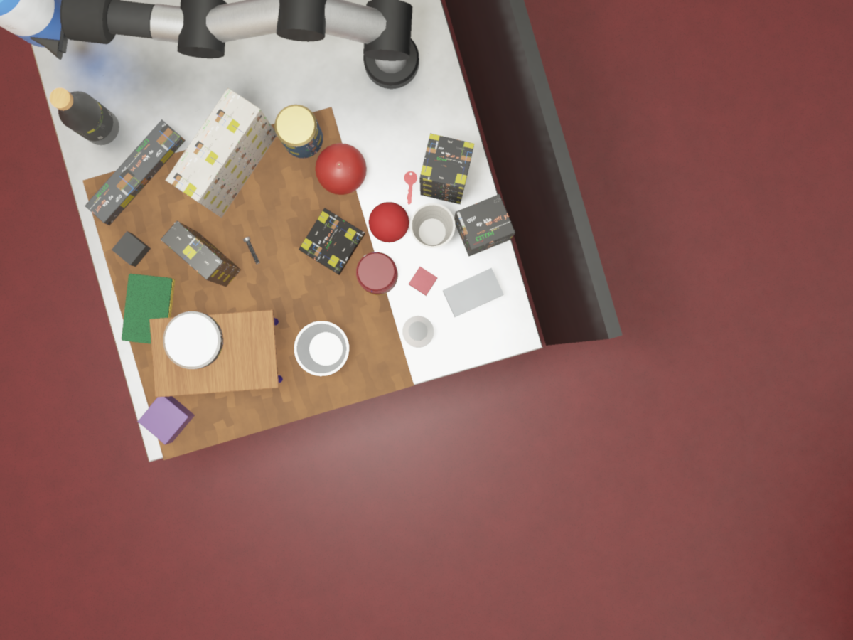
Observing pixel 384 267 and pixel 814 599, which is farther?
pixel 814 599

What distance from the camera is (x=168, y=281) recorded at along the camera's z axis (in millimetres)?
2020

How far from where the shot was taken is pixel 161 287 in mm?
2019

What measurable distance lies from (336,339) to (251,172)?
1.008 ft

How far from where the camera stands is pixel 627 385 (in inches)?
107.63

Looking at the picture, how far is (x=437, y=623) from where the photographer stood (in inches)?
107.02

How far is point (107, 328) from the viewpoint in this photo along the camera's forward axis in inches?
107.80

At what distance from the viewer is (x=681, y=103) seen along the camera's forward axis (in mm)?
2752

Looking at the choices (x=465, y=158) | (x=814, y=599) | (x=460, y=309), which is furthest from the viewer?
(x=814, y=599)

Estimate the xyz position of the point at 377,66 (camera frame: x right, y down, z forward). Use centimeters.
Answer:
(-8.0, -41.0, 202.2)

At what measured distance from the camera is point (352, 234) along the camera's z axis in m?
2.017

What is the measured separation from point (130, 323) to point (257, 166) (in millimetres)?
329

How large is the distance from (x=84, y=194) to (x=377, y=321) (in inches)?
20.63

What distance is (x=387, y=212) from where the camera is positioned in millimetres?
1985

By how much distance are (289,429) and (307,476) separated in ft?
0.359

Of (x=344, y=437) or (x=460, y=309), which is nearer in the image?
(x=460, y=309)

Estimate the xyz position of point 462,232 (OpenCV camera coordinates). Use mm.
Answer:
(56, -137, 1959)
